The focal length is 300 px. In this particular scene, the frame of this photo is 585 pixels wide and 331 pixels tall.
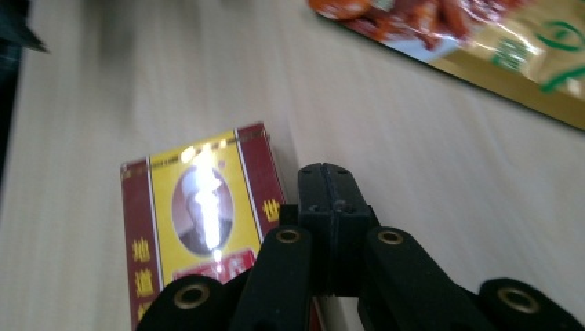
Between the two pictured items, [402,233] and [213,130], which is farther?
[213,130]

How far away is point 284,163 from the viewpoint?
132mm

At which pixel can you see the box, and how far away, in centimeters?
[196,207], 10.3 centimeters

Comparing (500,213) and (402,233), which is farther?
(500,213)

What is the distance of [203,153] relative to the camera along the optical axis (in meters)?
0.110

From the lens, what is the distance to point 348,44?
6.00 inches

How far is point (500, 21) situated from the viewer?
14.0 centimetres

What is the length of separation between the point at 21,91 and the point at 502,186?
0.238 m

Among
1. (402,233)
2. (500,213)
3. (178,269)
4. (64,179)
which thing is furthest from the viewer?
(64,179)

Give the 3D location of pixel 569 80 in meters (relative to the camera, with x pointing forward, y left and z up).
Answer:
(0.129, -0.120, 0.037)

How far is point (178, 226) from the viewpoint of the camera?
0.101 meters

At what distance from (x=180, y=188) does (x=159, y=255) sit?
0.023m

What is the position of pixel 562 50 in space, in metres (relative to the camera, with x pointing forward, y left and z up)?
(0.133, -0.120, 0.051)

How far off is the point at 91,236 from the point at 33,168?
4.9cm

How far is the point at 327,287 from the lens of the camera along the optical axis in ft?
0.251

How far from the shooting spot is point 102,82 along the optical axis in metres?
0.157

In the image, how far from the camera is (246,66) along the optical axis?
0.153 metres

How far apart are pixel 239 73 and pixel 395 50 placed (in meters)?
0.079
